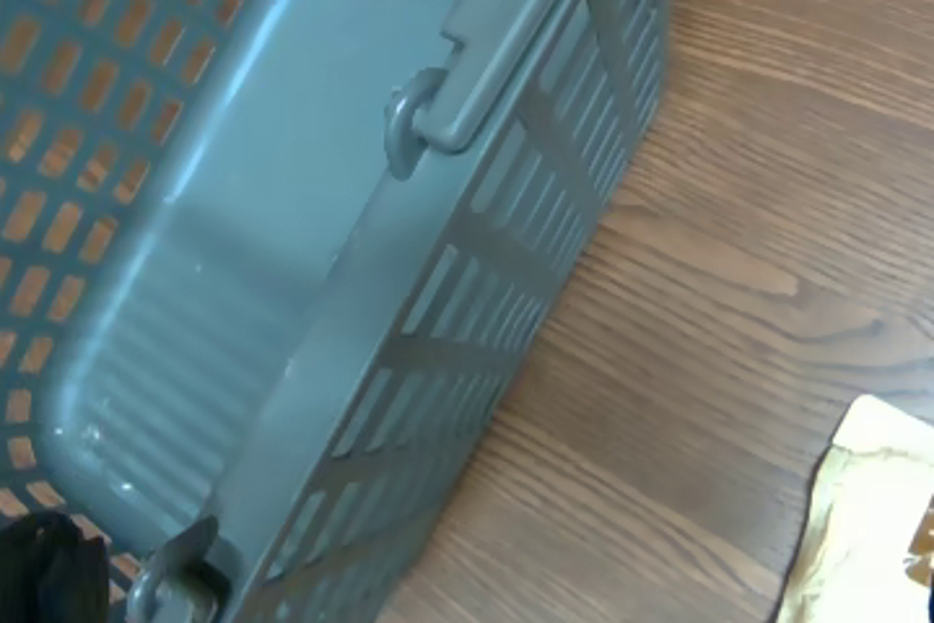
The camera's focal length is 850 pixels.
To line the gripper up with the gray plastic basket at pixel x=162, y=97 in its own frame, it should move 18cm to the left and 4cm down.
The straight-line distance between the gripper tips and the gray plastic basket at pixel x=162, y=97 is 41cm.
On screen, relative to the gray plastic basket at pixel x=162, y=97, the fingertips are lower.
